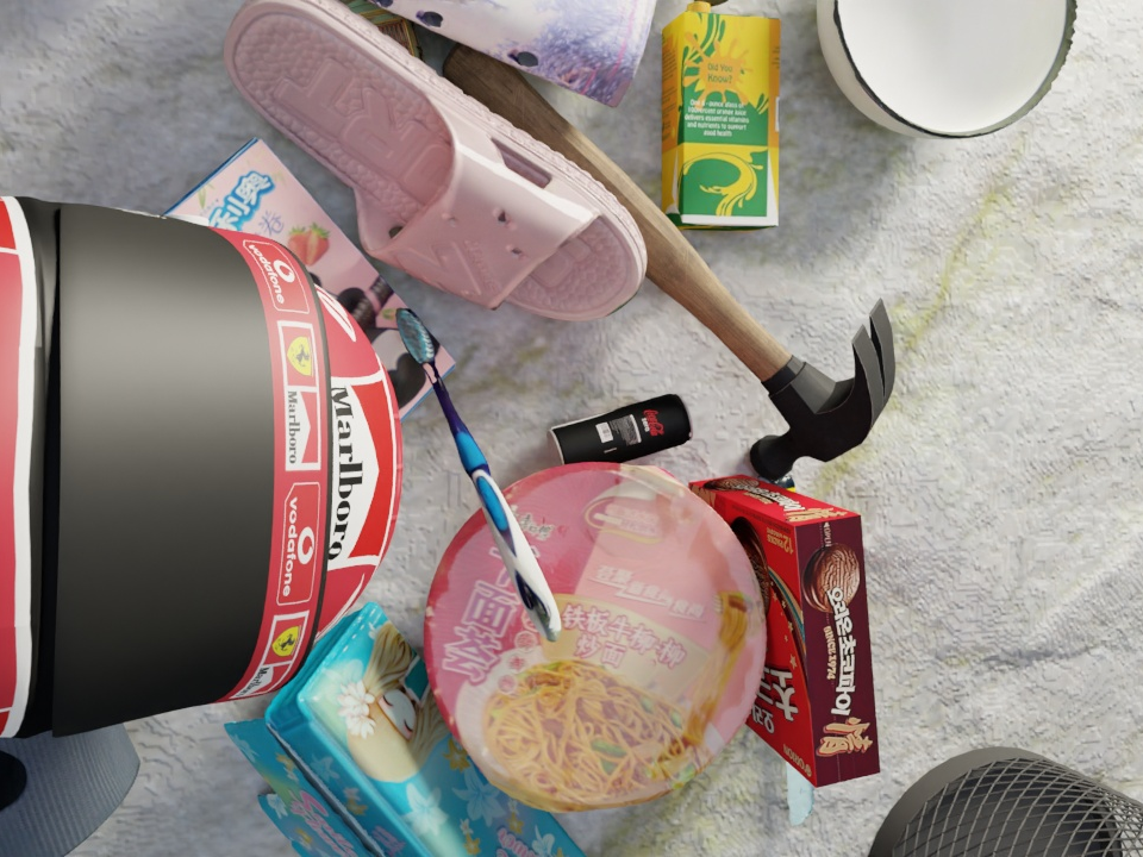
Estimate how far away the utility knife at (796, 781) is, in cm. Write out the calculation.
Edge pixels: (780, 478), (802, 824)
Actual size parallel to the image plane ≈ 21.8 cm
Apparent size = √((802 − 780)² + (824 − 478)²) = 347 px
Focal length ≈ 1090 px
Distance from the camera = focal length × actual size ÷ apparent size = 1090 × 21.8 ÷ 347 = 68.5 cm
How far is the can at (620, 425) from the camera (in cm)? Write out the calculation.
Edge pixels: (558, 452), (689, 413)
Actual size parallel to the image plane ≈ 7.9 cm
Apparent size = √((689 − 558)² + (452 − 413)²) = 137 px
Distance from the camera = focal length × actual size ÷ apparent size = 1090 × 7.9 ÷ 137 = 62.9 cm
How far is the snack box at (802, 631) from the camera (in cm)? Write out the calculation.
Edge pixels: (753, 477), (828, 785)
Actual size parallel to the image plane ≈ 17.6 cm
Apparent size = √((828 − 753)² + (785 − 477)²) = 317 px
Distance from the camera = focal length × actual size ÷ apparent size = 1090 × 17.6 ÷ 317 = 60.5 cm
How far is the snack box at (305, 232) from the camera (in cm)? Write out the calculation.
Edge pixels: (191, 189), (428, 392)
Actual size parallel to the image plane ≈ 16.0 cm
Apparent size = √((428 − 191)² + (392 − 189)²) = 312 px
Distance from the camera = focal length × actual size ÷ apparent size = 1090 × 16.0 ÷ 312 = 55.9 cm
